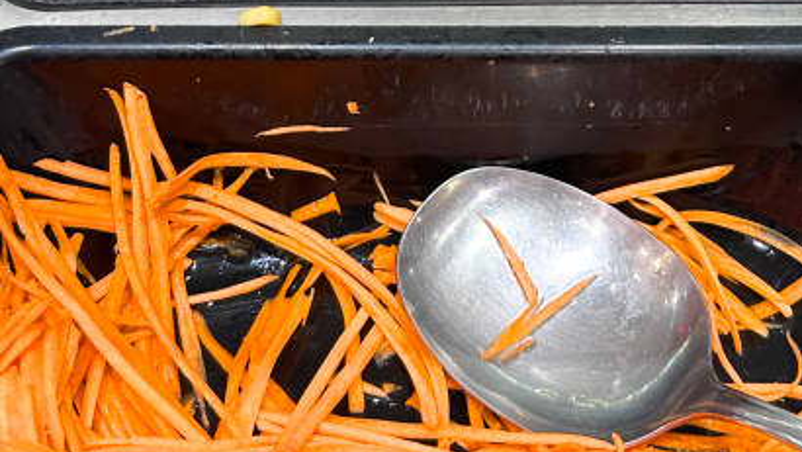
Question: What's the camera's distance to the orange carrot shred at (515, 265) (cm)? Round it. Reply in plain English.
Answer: The distance between the lens and the orange carrot shred at (515, 265) is 39 cm.

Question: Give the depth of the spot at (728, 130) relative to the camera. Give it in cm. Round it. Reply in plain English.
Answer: The camera is separated from the spot at (728, 130) by 42 cm.

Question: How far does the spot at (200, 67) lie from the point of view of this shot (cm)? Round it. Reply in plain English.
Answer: The spot at (200, 67) is at a depth of 40 cm.

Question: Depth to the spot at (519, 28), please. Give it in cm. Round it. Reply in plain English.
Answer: The range from the camera to the spot at (519, 28) is 41 cm.

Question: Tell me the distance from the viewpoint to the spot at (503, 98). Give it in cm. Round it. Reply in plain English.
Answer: Looking through the camera, the spot at (503, 98) is about 41 cm away.

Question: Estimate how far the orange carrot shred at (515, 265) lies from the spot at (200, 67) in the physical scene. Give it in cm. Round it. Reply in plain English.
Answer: A straight line from the spot at (200, 67) to the orange carrot shred at (515, 265) would be 9 cm long.

